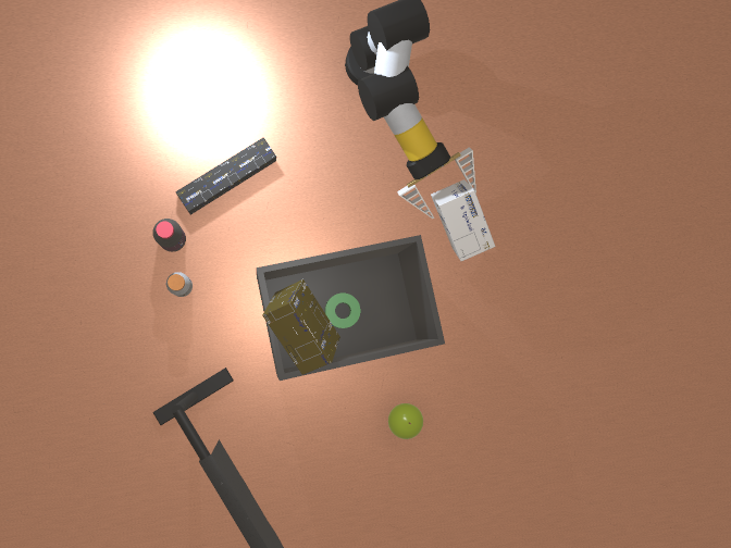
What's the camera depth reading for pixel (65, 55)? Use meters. about 1.35 m
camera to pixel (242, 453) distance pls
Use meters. about 1.33 m
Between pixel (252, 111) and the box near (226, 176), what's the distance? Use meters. about 0.16 m
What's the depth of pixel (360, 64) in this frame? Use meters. about 1.35 m
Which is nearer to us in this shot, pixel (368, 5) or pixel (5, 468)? pixel (5, 468)
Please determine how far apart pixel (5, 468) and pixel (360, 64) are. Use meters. about 1.02 m
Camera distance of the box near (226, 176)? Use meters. about 1.34 m
